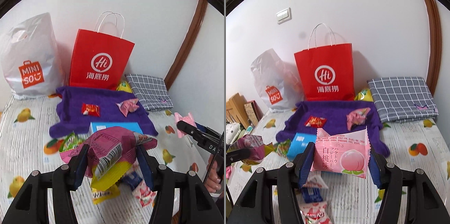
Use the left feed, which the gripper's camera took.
checking depth order, pixel [29, 109] or pixel [61, 69] nearer the camera?
A. pixel [29, 109] B. pixel [61, 69]
A
Range to the red paper bag at [99, 64]?
A. 38.6 centimeters B. 56.1 centimeters
A
Range to the small red packet at [90, 110]?
A. 36.1 centimeters B. 21.7 centimeters
A
What depth does the camera see the pink packet at [129, 106] at?
A. 66.8 centimeters B. 41.2 centimeters
B
How far is pixel [58, 112] from where the picture was taken?
A. 29.4 centimeters B. 4.2 centimeters C. 8.0 centimeters D. 15.4 centimeters
A
